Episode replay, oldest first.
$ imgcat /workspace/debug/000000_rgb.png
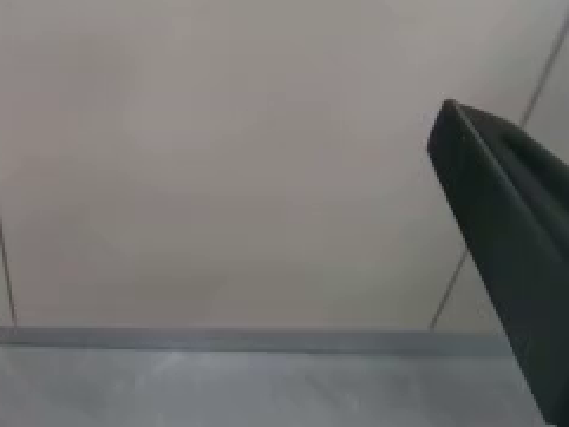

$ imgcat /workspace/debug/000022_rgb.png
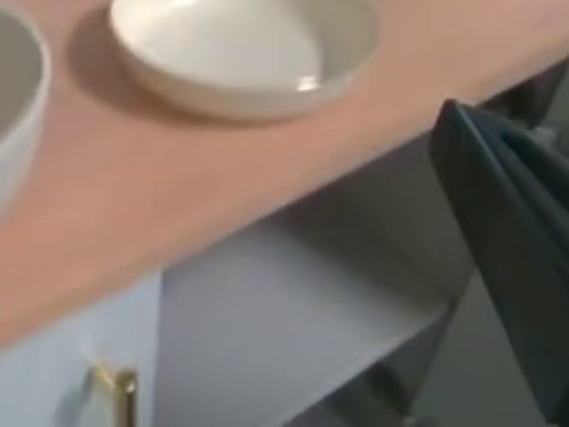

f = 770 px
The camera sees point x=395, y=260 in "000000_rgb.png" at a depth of 748 mm.
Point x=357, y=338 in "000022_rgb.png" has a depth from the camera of 831 mm.
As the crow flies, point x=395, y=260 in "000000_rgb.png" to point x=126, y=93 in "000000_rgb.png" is 312 mm.
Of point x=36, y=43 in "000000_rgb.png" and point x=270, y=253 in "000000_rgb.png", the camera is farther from point x=270, y=253 in "000000_rgb.png".
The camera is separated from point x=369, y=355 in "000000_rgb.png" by 888 mm.
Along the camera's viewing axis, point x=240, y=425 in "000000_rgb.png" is 809 mm out.
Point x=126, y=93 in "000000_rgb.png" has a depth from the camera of 558 mm.
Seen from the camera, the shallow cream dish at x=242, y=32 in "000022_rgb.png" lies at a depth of 453 mm.
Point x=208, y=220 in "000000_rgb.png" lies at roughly 671 mm from the camera.
